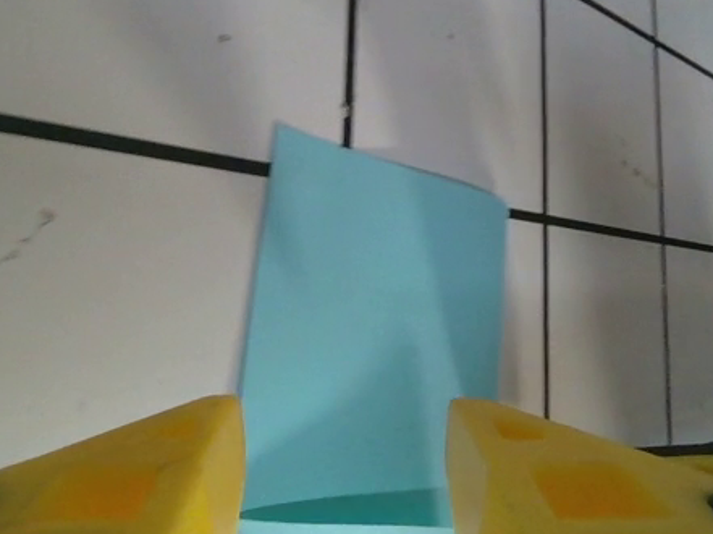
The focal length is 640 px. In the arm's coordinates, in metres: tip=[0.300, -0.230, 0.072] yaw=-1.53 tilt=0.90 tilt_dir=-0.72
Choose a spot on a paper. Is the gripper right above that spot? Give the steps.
Paper: at (377, 285)
Spot straight below the gripper: (154, 382)
Gap right in the picture ~ 0.067 m
Gap up in the picture ~ 0.021 m
Picture right, in the arm's axes = (cos(yaw), sin(yaw)) = (cos(-1.53), sin(-1.53)) = (0.041, -0.999)
Picture up, in the arm's axes = (-sin(yaw), cos(yaw)) = (0.999, 0.041)
Move = gap right * picture right + gap up * picture up = 0.067 * (0.041, -0.999) + 0.021 * (0.999, 0.041) = (0.024, -0.066) m
Goal = tip + move = (0.300, -0.230) + (0.024, -0.066) = (0.324, -0.296) m
Length of the move = sqrt(0.024**2 + (-0.066)**2) = 0.070 m
Lined up (within 0.02 m)? 0.070 >= 0.02, so no
